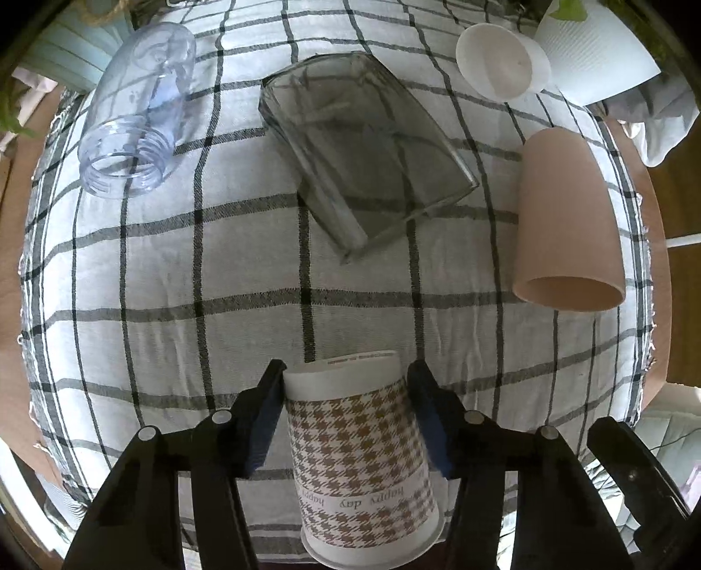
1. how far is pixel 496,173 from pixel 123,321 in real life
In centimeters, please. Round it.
27 cm
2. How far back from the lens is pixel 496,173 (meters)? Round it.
0.15 m
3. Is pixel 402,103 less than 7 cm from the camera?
no
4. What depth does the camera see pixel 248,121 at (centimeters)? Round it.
14 cm
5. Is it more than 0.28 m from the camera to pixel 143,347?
no
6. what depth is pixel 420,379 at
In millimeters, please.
99 mm
